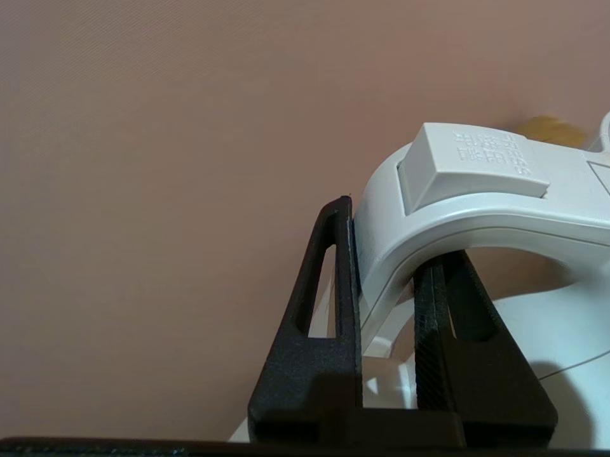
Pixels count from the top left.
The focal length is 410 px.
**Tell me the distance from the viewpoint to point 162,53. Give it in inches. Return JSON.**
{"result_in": 10.8}

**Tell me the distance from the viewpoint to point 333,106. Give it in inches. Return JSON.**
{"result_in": 12.6}

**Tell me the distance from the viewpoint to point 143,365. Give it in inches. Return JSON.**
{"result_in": 17.8}

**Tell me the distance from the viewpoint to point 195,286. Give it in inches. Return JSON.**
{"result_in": 15.8}

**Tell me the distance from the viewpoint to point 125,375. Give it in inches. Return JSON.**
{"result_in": 17.9}

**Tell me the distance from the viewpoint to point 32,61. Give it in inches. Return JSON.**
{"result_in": 10.4}

